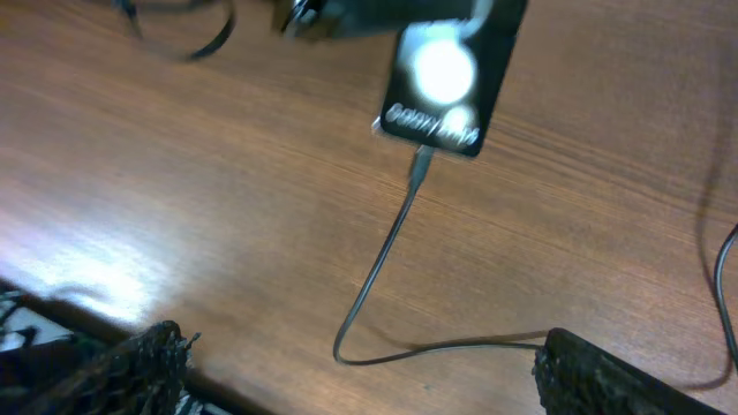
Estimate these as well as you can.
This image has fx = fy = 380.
Does the phone appear on the left or right relative to the tool tip?
A: right
B: left

A

Still short of the phone after the jaws advance 200mm straight ahead?
A: Yes
B: No

B

To line the tool tip up with the phone, do you move up or down in the image?
A: down
B: up

B

